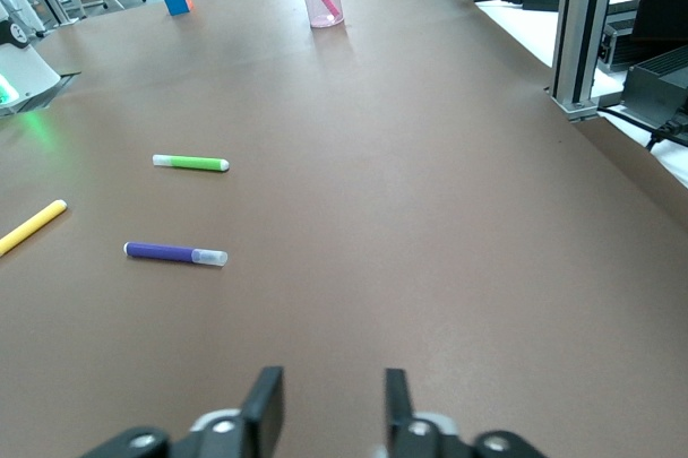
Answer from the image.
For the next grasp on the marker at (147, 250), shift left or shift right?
For the marker at (147, 250), it's left.
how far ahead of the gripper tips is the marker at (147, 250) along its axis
The marker at (147, 250) is 325 mm ahead.
